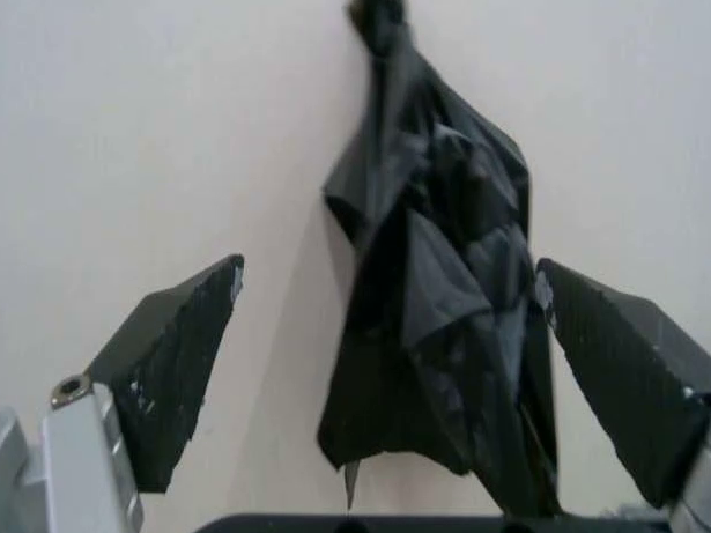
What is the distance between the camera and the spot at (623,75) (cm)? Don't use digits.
fifty-seven centimetres
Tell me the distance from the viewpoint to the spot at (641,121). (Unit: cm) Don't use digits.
sixty centimetres
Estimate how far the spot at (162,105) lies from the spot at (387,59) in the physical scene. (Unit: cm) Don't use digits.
twenty-two centimetres
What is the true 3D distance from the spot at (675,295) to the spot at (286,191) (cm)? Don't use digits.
seventy-four centimetres
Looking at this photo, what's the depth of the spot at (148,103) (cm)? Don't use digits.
thirty-four centimetres
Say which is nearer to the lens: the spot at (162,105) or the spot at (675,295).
the spot at (162,105)
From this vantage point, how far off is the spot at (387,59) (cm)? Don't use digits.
thirty-seven centimetres
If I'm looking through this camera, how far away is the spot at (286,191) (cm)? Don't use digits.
forty centimetres
